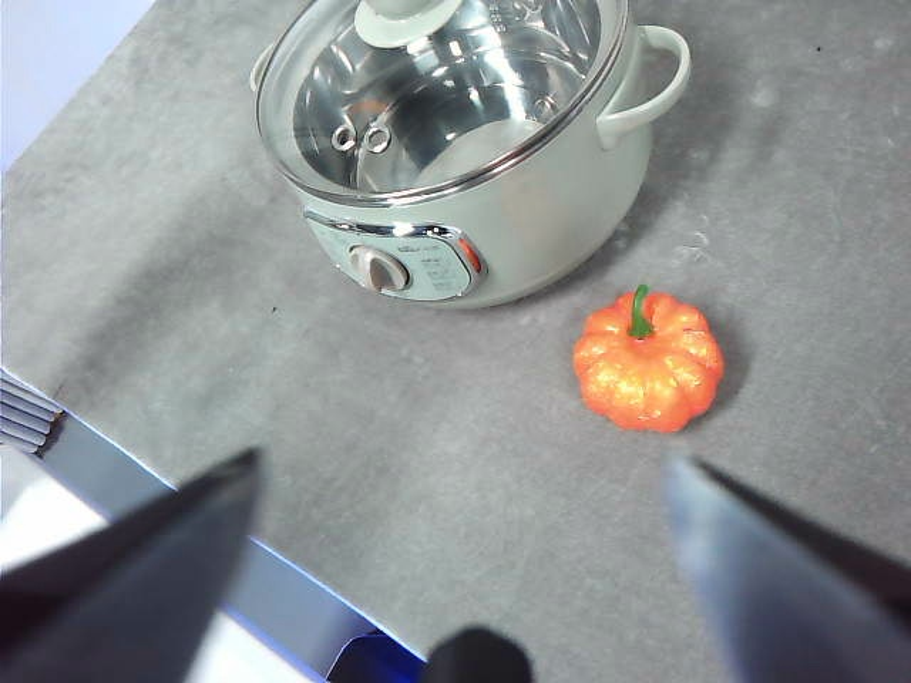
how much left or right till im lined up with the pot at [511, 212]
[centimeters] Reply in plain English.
With respect to the gripper tips, the lateral displacement of the pot at [511, 212] is 2.6 cm right.
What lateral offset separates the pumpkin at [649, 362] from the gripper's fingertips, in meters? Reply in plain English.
The left/right displacement of the pumpkin at [649, 362] relative to the tool tip is 0.101 m right.
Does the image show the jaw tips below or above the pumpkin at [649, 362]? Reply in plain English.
The jaw tips appear below the pumpkin at [649, 362] in the image.
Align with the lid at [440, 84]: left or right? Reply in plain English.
To line up with the lid at [440, 84], the gripper must shift left.
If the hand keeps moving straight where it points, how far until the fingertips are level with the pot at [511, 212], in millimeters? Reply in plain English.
In the gripper's forward direction, the gap from the tips to the pot at [511, 212] measures 247 mm.
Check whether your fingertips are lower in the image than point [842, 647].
No.
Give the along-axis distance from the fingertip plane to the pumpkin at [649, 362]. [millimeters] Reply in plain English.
The fingertips would come level with the pumpkin at [649, 362] after a forward move of 209 mm.
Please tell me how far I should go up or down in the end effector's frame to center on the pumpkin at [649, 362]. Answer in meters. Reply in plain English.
The up/down offset of the pumpkin at [649, 362] from the tool axis, in the end effector's frame, is 0.067 m down.
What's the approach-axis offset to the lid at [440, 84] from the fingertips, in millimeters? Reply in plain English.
The axial distance from the jaws to the lid at [440, 84] is 432 mm.
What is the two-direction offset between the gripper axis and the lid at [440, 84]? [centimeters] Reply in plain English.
The sideways and vertical offset from the gripper's axis to the lid at [440, 84] is 2.0 cm left and 7.6 cm up.
